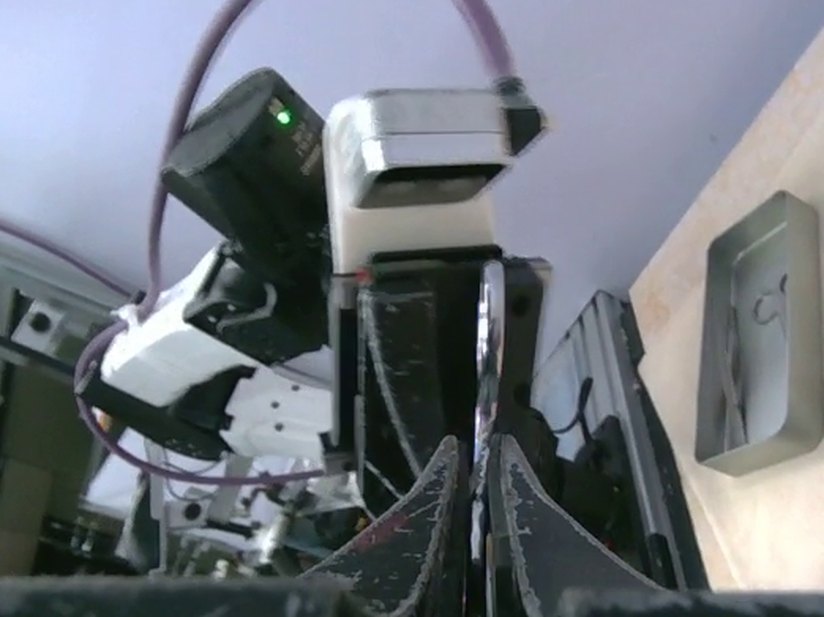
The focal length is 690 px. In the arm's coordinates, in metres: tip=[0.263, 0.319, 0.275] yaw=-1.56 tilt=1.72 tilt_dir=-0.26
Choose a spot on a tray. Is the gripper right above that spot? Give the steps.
Tray: pixel (761, 365)
Going straight down, the gripper lands: right of the picture
Gap right in the picture ≈ -0.049 m
Gap up in the picture ≈ 0.291 m
Picture right, in the arm's axes = (cos(yaw), sin(yaw)) = (cos(-1.56), sin(-1.56)) = (0.011, -1.000)
Picture up, in the arm's axes = (-sin(yaw), cos(yaw)) = (1.000, 0.011)
Move = gap right × picture right + gap up × picture up = -0.049 × (0.011, -1.000) + 0.291 × (1.000, 0.011) = (0.290, 0.052) m
New position = tip + move = (0.263, 0.319) + (0.290, 0.052) = (0.553, 0.371) m
Length of the move = √(0.290² + 0.052²) = 0.295 m
Lined up (within 0.02 m)? 0.295 ≥ 0.02, so no
